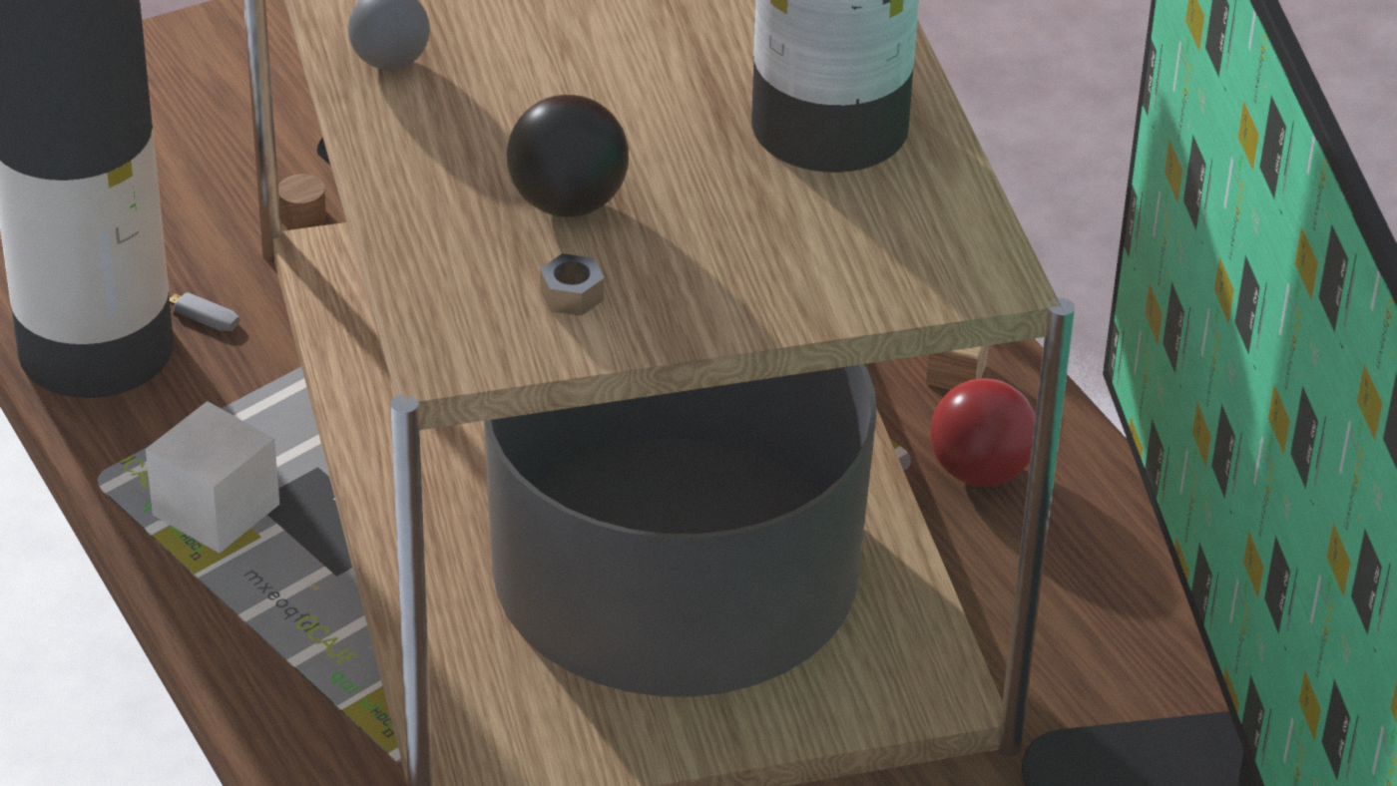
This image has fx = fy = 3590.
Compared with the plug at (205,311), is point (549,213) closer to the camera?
yes
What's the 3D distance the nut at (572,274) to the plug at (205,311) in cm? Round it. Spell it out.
forty-eight centimetres
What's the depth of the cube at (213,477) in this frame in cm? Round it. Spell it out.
one hundred eighty-nine centimetres
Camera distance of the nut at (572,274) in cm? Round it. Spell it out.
one hundred sixty-three centimetres
